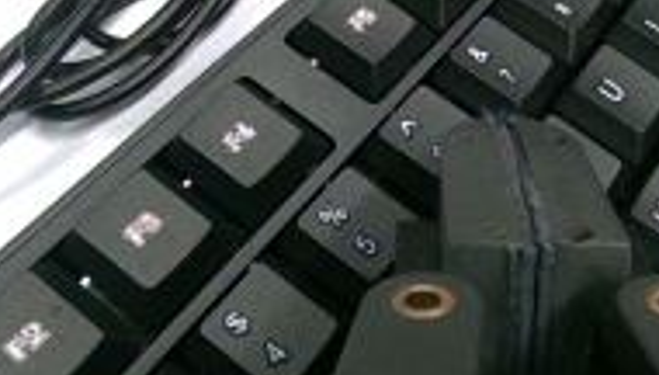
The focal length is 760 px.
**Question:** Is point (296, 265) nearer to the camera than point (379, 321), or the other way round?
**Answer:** point (379, 321)

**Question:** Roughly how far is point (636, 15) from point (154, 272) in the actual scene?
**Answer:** 9 centimeters

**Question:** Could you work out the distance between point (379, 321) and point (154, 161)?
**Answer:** 6 centimeters

